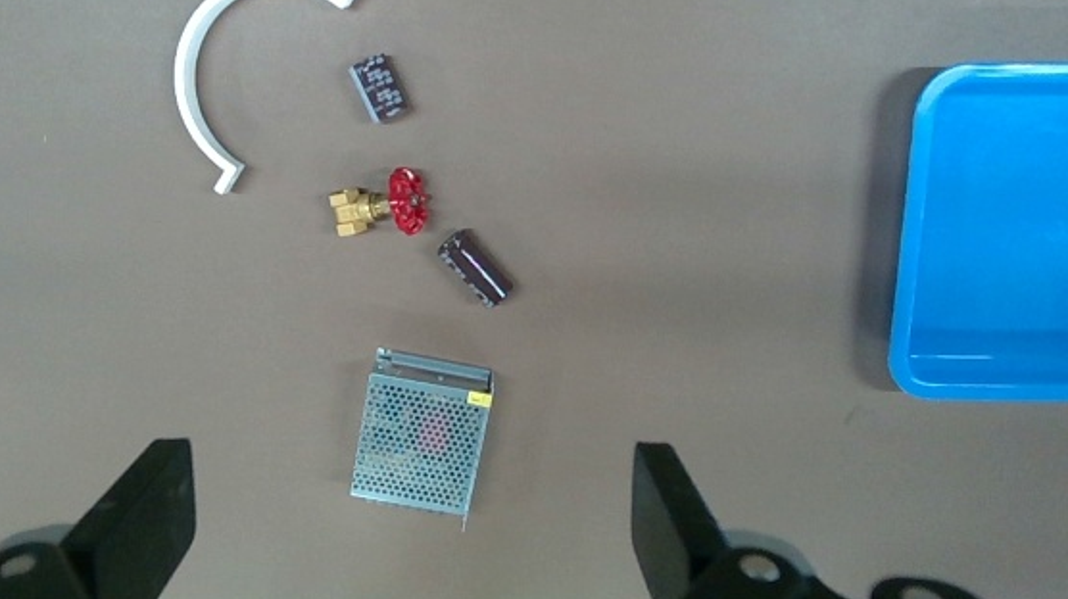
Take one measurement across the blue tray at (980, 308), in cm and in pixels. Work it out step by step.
Physical span ~ 26.2 cm
Edges: (978, 66), (978, 398)
Span in pixels = 398 - 66 = 332 px
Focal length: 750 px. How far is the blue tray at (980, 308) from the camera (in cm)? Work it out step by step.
Distance = focal length * physical span / span in pixels = 750 * 26.2 / 332 = 59.2 cm
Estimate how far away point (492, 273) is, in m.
0.59
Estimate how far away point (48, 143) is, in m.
0.60
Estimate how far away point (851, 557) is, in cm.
64.5
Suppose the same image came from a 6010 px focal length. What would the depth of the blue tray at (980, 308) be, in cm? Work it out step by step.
Distance = focal length * physical span / span in pixels = 6010 * 26.2 / 332 = 474.3 cm
